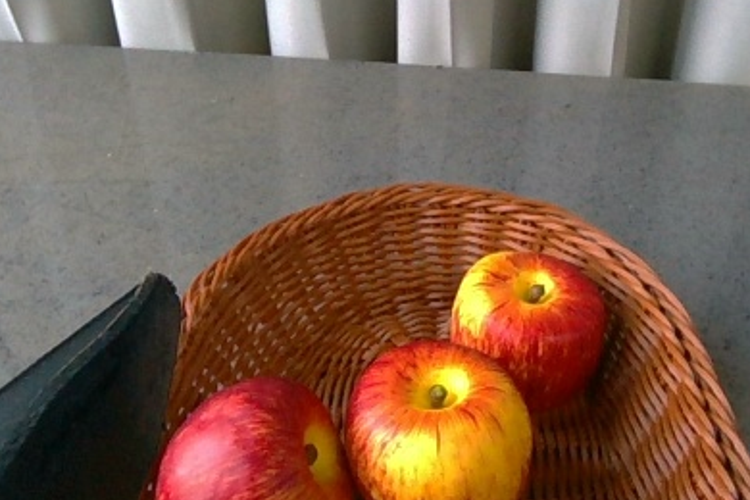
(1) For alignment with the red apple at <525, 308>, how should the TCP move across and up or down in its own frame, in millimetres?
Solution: It needs 41 millimeters to the right and 162 millimeters down.
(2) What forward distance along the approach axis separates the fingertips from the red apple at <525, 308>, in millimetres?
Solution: 178 millimeters more.
